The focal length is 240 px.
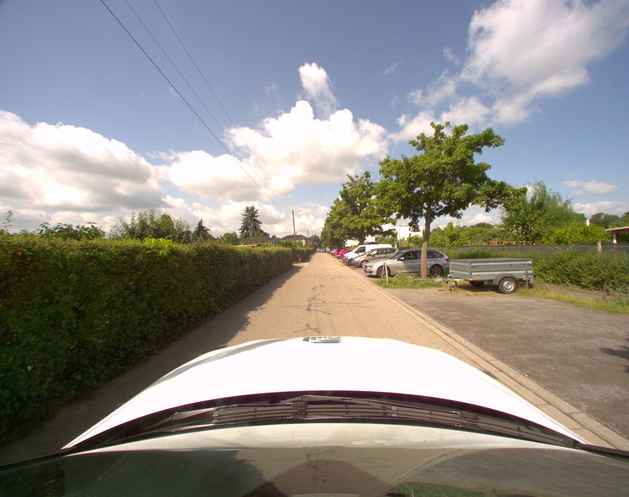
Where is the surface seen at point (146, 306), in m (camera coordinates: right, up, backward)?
(-2.56, -0.87, -3.49)

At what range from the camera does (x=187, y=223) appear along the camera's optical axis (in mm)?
12711

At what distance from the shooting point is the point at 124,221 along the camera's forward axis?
34.3ft

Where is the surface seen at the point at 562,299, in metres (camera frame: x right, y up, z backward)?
(6.57, -1.39, -6.36)

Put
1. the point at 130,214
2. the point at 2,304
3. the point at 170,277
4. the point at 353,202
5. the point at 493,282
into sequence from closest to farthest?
the point at 2,304
the point at 170,277
the point at 493,282
the point at 130,214
the point at 353,202

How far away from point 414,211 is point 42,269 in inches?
519

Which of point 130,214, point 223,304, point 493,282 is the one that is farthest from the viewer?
point 130,214

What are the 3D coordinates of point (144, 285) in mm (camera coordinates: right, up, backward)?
(-2605, -569, -3510)

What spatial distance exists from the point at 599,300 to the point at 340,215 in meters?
19.8

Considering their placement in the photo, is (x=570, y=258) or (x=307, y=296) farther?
(x=570, y=258)

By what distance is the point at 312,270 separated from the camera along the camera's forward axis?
58.8 feet

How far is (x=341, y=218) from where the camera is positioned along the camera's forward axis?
23619 millimetres

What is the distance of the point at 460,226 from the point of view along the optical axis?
27879 millimetres

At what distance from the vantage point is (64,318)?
2.38 m

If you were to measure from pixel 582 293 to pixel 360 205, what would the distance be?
18.6m

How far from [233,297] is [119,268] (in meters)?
4.23

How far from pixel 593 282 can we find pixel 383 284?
680 cm

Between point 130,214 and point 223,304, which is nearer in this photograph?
point 223,304

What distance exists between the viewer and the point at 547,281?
371 inches

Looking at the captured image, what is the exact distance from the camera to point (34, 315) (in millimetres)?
2086

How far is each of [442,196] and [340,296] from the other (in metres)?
4.98

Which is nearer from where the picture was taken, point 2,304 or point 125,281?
point 2,304

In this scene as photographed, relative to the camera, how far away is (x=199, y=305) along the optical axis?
16.8ft
